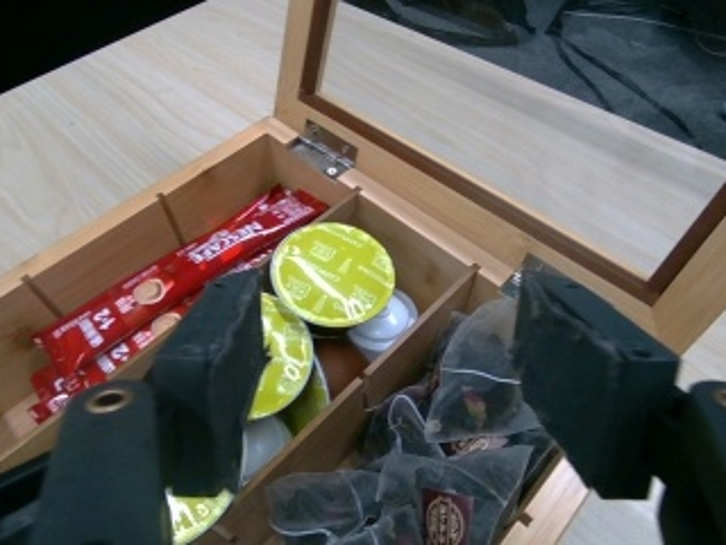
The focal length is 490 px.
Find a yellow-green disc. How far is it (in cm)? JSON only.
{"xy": [332, 266], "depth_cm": 21.2}
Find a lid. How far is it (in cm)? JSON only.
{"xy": [559, 182], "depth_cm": 19.7}
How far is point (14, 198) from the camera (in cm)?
35.3
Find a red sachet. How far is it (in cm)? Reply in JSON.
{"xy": [80, 334], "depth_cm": 21.9}
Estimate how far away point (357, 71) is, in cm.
24.5
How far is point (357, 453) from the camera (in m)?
0.226
